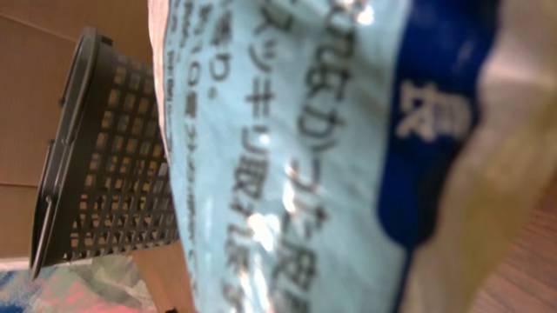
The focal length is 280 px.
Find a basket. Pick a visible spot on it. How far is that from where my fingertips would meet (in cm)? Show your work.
Where the fingertips would meet: pixel (275, 258), depth ≈ 9.5 cm
Basket: pixel (96, 156), depth ≈ 44.2 cm
Ahead = object depth - fingertip depth = 44.2 - 9.5 = 34.7 cm
Right of the fingertips ≈ -28.3 cm
Down from the fingertips ≈ -3.2 cm
Total distance = √(ahead² + right² + down²) = √(34.7² + (-28.3)² + (-3.2)²) = 44.9 cm
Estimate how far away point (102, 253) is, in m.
0.52
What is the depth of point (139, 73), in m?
0.46
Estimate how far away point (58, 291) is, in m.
0.83
